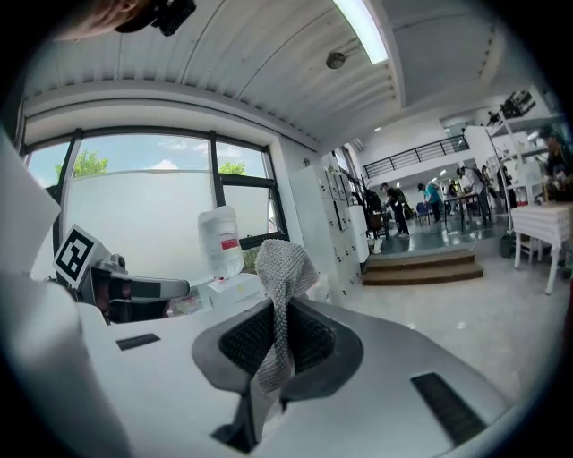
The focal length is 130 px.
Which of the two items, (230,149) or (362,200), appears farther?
(362,200)

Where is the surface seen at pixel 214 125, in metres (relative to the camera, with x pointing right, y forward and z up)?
(-0.858, 1.319, 1.331)

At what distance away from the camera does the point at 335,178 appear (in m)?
1.943

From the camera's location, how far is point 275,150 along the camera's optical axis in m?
1.938

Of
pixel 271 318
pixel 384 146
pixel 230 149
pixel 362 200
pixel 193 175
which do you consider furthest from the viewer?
pixel 384 146

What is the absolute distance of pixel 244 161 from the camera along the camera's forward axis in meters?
1.801

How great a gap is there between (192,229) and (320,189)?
149.5 centimetres

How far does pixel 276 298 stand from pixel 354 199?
2816mm

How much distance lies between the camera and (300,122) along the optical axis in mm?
1941

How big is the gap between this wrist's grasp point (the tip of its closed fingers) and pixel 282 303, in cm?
1.7

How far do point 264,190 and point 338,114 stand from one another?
1.895 metres

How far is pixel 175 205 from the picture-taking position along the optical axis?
1.134m

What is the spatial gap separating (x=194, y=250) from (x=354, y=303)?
6.492 ft

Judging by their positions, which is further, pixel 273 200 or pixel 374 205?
pixel 374 205

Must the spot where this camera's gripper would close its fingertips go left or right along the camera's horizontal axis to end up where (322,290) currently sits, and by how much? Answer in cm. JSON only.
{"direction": "right", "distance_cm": 48.1}

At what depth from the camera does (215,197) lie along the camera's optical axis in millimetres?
1377

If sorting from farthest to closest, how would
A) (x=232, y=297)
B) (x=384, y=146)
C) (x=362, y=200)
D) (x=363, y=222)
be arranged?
1. (x=384, y=146)
2. (x=362, y=200)
3. (x=363, y=222)
4. (x=232, y=297)

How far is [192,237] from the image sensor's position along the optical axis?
122.4 centimetres

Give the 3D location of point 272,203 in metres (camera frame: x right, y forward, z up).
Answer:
(-0.162, 2.019, 0.435)

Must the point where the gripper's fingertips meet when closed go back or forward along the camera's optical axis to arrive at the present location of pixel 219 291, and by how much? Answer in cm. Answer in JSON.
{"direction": "forward", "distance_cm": 60.0}

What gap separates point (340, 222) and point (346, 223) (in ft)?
0.707

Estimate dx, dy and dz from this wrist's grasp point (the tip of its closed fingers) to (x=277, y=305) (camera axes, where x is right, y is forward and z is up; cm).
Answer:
(0.3, -1.5, 0.0)

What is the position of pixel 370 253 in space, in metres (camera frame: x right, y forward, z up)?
(1.741, 2.421, -0.431)

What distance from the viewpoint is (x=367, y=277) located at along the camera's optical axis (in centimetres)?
188.6

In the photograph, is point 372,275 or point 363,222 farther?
point 363,222

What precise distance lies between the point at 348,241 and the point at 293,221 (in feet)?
2.813

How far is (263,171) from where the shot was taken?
2.021m
